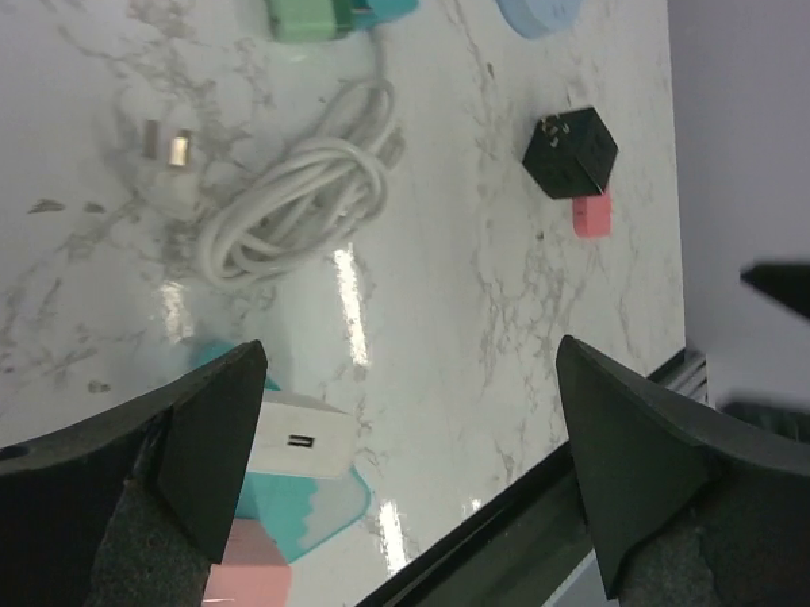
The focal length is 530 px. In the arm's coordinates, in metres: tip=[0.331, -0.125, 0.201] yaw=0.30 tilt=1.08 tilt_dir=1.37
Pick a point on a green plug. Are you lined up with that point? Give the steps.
Green plug: pixel (308, 4)
Going straight down, the gripper lands at: (183, 320)
Gap right in the picture ≈ 0.058 m
Gap up in the picture ≈ 0.182 m
Picture right, in the arm's axes = (cos(yaw), sin(yaw)) = (cos(0.30), sin(0.30)) = (0.955, 0.296)
Picture up, in the arm's axes = (-sin(yaw), cos(yaw)) = (-0.296, 0.955)
Move = gap right * picture right + gap up * picture up = 0.058 * (0.955, 0.296) + 0.182 * (-0.296, 0.955) = (0.002, 0.191) m
Goal = tip + move = (0.331, -0.125) + (0.002, 0.191) = (0.333, 0.066) m
Distance to move = sqrt(0.002^2 + 0.191^2) = 0.191 m
Lined up (within 0.02 m)? 0.191 >= 0.02, so no
